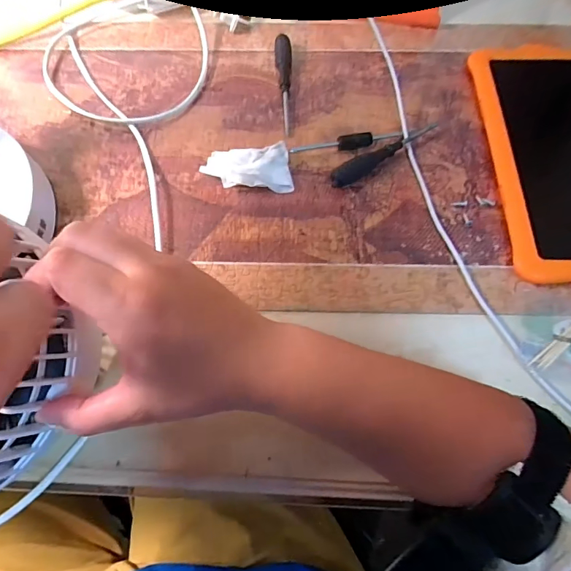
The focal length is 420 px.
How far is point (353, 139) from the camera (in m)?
0.38
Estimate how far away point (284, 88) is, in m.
0.41
